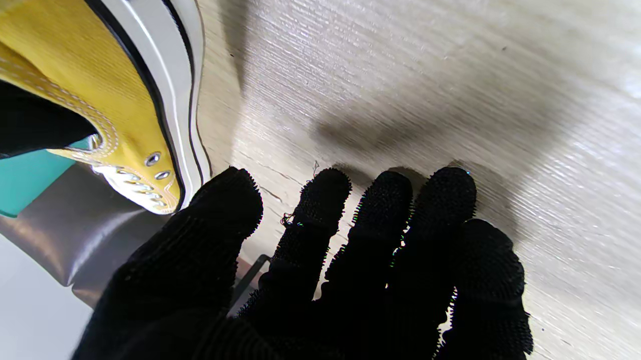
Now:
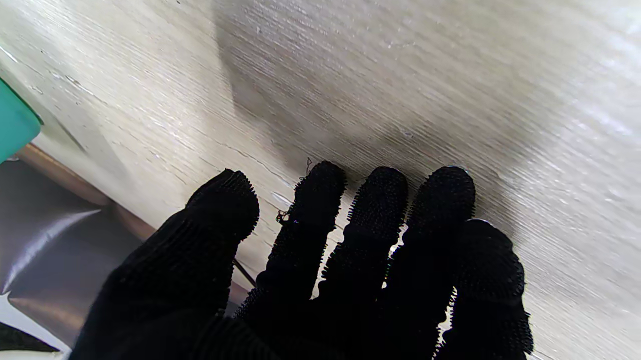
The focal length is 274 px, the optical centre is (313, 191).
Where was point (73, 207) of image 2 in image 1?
[123, 207]
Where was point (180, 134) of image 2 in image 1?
[226, 157]
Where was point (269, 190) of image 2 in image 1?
hidden
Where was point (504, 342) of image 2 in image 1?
on the gripper
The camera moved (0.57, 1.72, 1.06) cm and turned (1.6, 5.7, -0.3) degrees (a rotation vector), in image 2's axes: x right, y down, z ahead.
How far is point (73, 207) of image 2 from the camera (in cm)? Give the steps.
In image 1: (123, 207)
Lens distortion: small
With the camera's turn undone = (123, 207) rotated by (-1.6, -5.7, 0.3) degrees = (79, 215)
Shift in y = 215 − 207 = 8 px, too small to triangulate
Estimated depth ≈ 52.5 cm
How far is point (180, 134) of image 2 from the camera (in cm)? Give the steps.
In image 1: (226, 157)
Lens distortion: small
With the camera's turn undone = (226, 157) rotated by (-1.6, -5.7, 0.3) degrees = (195, 163)
Shift in y = 163 − 134 = 29 px
Pixels from centre = 163 − 191 = -28 px
Depth = (focal length × move down − pixels from centre × move ahead) / shift = (274 × 1.72 − (-28) × 1.06) / 29 = (471.28 − (-29.68)) / 29 = 500.96 / 29 = 17.3 cm
